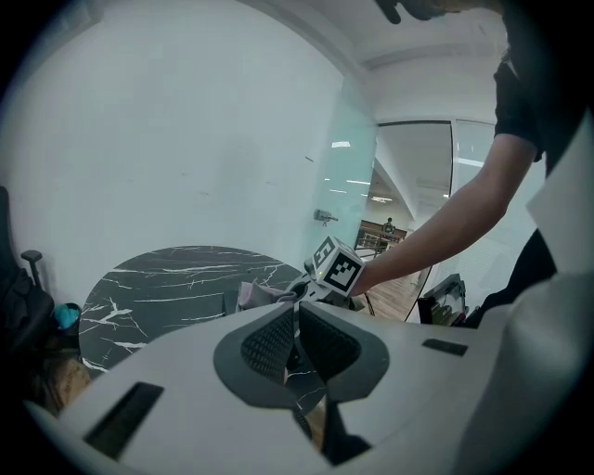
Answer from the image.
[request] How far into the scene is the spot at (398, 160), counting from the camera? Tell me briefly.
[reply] Its depth is about 192.3 cm.
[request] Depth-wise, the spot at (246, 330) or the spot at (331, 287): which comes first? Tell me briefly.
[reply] The spot at (246, 330) is closer.
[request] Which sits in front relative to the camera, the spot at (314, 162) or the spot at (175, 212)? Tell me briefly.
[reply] The spot at (175, 212) is closer to the camera.
